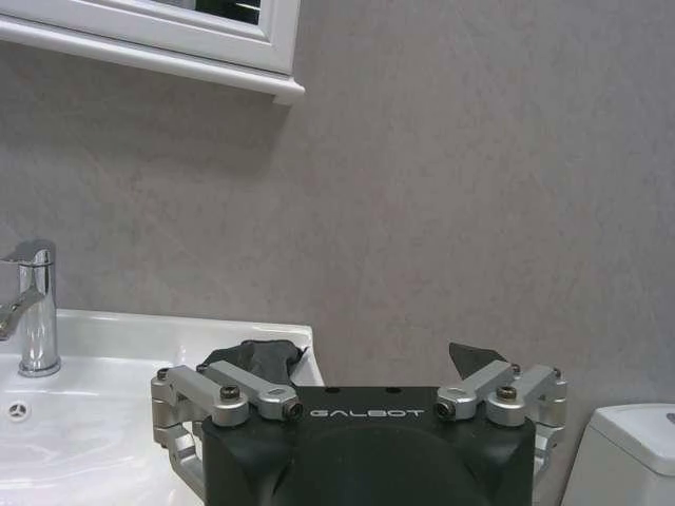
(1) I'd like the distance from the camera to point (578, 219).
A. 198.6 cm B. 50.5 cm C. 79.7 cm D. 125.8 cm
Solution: C
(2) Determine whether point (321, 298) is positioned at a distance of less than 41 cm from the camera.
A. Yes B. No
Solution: B
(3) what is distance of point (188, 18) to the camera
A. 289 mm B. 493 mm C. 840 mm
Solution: B
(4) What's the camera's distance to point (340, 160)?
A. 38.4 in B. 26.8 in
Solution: B
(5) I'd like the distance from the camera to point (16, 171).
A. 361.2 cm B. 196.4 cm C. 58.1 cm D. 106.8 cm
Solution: C
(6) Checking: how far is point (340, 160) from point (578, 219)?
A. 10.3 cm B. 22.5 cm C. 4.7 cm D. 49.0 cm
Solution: D
